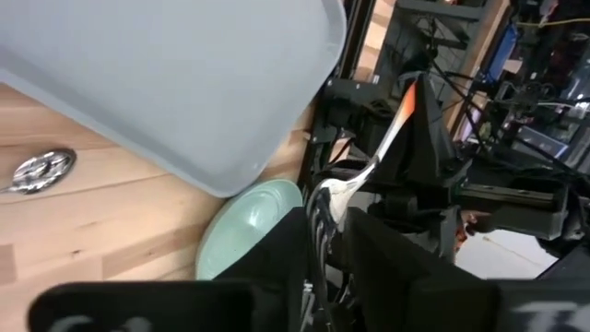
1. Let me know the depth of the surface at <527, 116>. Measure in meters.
approximately 2.882 meters
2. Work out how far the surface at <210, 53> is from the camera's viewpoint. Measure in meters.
approximately 0.352 meters
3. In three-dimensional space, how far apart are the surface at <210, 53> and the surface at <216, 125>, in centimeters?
approximately 9.3 centimeters
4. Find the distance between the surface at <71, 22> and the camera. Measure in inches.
approximately 9.6 inches
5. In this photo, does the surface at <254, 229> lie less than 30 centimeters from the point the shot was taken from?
no
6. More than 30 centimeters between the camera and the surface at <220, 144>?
yes
